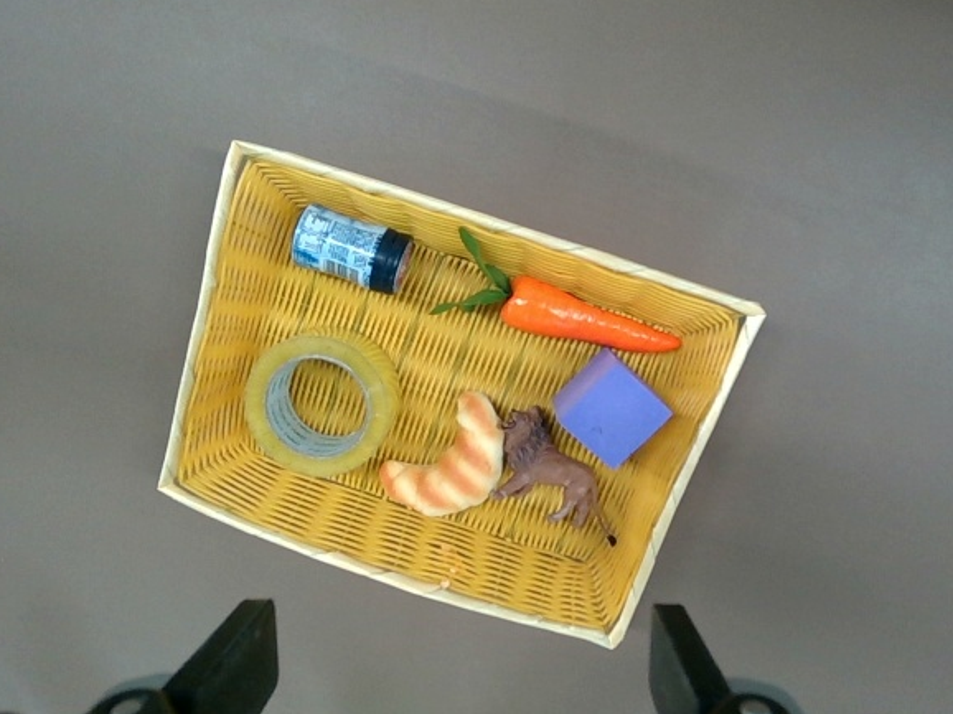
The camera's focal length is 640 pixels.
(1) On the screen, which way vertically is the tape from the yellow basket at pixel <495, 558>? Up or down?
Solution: Up
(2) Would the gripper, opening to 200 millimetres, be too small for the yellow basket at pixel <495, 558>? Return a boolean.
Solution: True
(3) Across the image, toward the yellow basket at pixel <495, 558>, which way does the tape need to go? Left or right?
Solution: Right
